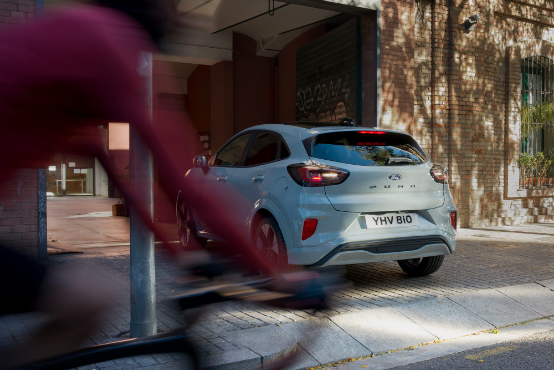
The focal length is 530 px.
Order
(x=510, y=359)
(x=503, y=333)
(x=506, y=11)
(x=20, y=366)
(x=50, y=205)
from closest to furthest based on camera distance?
1. (x=20, y=366)
2. (x=510, y=359)
3. (x=503, y=333)
4. (x=50, y=205)
5. (x=506, y=11)

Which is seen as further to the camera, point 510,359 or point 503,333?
point 503,333

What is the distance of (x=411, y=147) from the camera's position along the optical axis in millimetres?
5406

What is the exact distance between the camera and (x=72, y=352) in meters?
1.13

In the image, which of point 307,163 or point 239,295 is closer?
point 239,295

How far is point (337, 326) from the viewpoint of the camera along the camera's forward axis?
68.9 inches

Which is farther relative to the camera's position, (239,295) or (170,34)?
(239,295)

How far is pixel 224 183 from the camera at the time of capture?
104 cm

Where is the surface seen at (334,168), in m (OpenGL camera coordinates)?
(0.53, 0.15, -4.80)

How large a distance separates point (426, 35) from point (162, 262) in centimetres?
1044

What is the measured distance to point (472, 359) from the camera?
148 inches

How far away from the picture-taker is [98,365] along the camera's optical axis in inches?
47.8

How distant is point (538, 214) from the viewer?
12281 mm

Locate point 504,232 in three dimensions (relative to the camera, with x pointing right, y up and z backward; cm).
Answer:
(444, -93, -1023)

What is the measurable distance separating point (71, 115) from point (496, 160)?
1178 cm

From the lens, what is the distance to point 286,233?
15.7 ft

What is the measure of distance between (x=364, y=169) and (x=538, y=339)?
2010mm

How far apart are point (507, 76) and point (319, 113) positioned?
4246 mm

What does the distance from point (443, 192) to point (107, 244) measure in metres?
5.31

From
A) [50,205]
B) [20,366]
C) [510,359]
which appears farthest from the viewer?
[50,205]

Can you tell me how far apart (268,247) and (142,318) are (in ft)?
6.09

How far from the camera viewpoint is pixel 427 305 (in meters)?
4.75

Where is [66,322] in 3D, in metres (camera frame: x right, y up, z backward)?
(-0.47, -0.30, -1.16)
